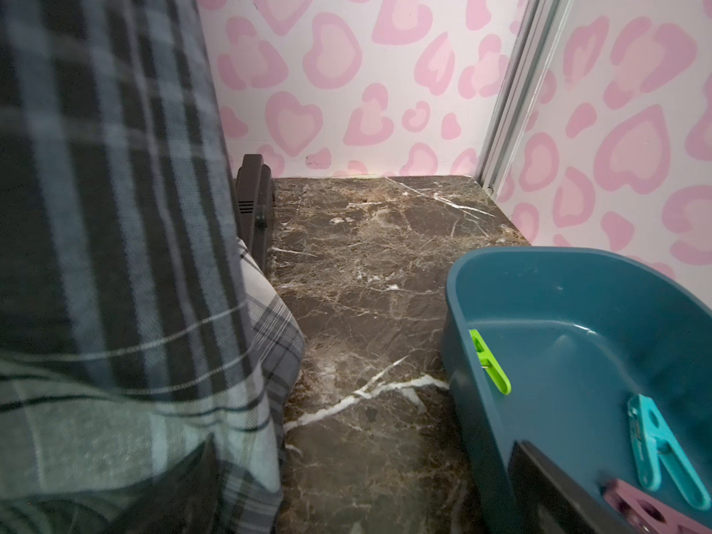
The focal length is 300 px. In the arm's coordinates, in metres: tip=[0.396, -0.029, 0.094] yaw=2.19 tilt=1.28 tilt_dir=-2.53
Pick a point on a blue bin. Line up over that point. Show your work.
Blue bin: at (595, 332)
Spot straight below the gripper: (355, 504)
Gap right in the image ~ 0.187 m
Gap up in the image ~ 0.107 m
Image right, in the arm's axes = (cos(yaw), sin(yaw)) = (cos(2.19), sin(2.19)) = (-0.580, 0.814)
Image up, in the arm's axes = (-sin(yaw), cos(yaw)) = (-0.814, -0.580)
Move = gap right * image right + gap up * image up = 0.187 * (-0.580, 0.814) + 0.107 * (-0.814, -0.580) = (-0.196, 0.090) m
Target = tip + move = (0.396, -0.029) + (-0.196, 0.090) = (0.200, 0.061) m
Length of the move = sqrt((-0.196)**2 + 0.090**2) = 0.216 m
Lined up already (within 0.02 m)? 0.216 >= 0.02, so no
